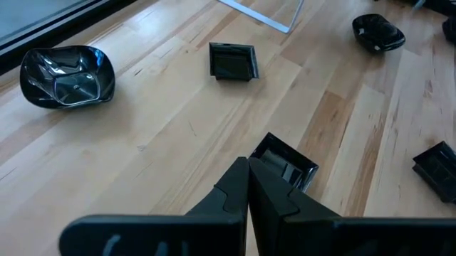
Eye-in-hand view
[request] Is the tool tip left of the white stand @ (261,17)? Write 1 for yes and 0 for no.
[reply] 1
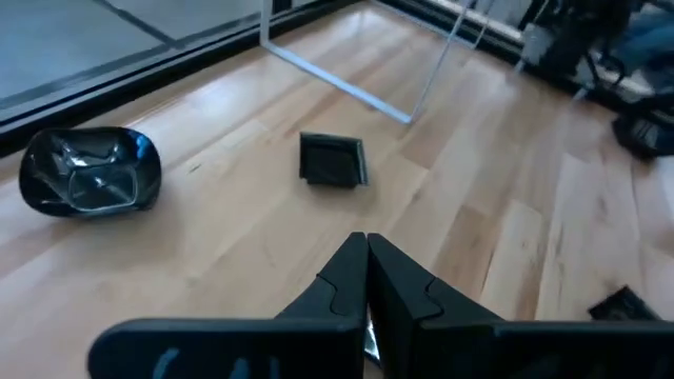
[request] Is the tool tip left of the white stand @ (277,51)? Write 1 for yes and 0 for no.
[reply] 0
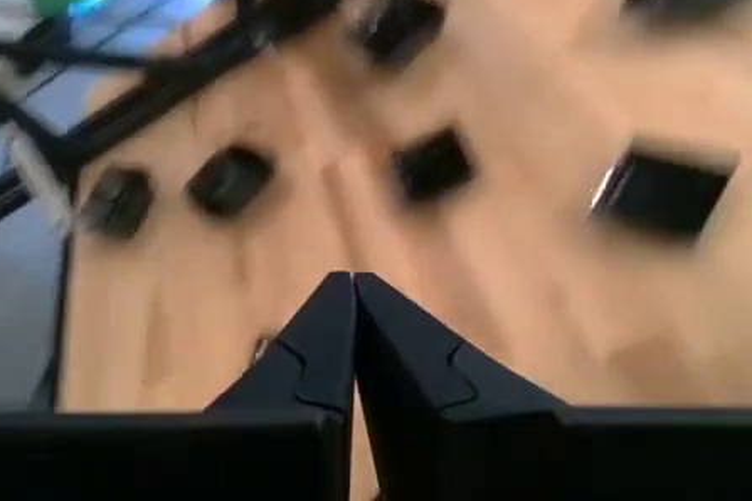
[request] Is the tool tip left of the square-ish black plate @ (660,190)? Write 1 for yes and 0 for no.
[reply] 1
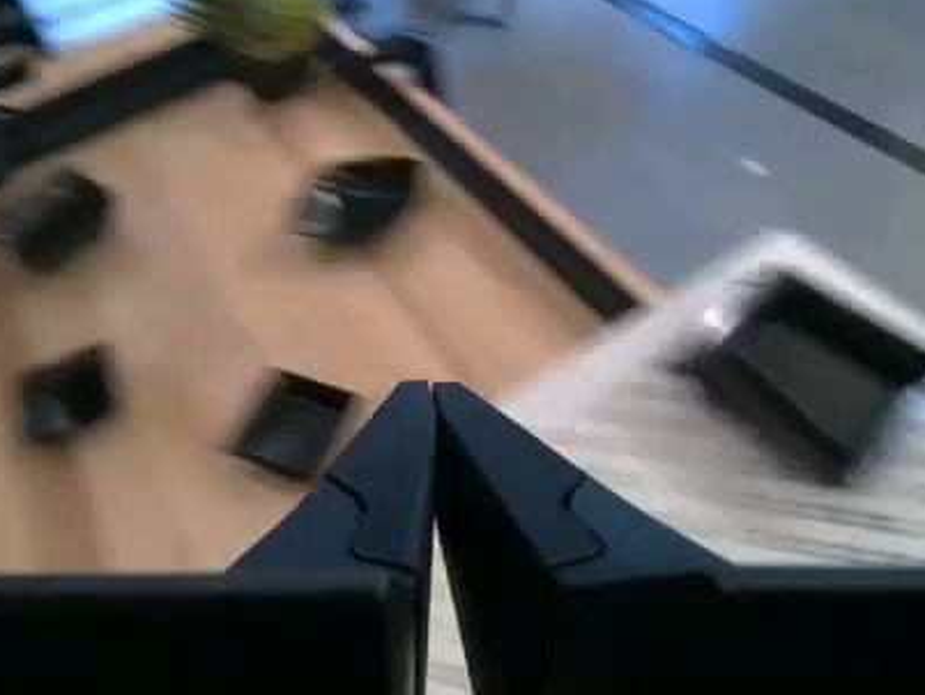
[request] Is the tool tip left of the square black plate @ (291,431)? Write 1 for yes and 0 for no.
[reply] 0
